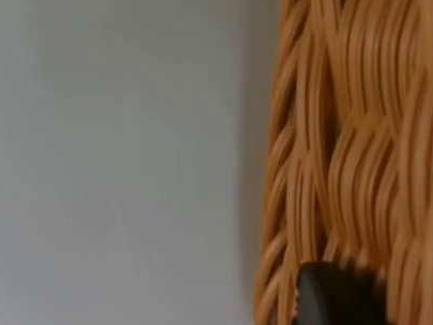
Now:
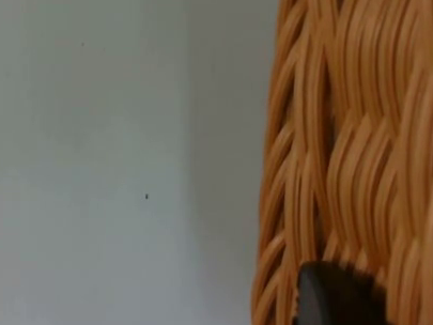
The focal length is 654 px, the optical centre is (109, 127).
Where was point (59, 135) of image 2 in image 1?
hidden
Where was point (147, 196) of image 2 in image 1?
out of view
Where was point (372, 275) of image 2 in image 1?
moved
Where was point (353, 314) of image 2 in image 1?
on the gripper
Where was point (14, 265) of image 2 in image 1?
out of view
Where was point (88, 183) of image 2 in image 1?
out of view
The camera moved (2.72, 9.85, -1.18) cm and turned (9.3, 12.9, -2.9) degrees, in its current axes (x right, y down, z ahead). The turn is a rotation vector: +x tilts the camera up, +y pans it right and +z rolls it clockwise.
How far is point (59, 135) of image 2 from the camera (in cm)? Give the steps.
In image 1: hidden, so can't triangulate
Depth ≈ 25.3 cm
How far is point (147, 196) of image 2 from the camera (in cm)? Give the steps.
In image 1: out of view, so can't triangulate
Depth ≈ 27.4 cm
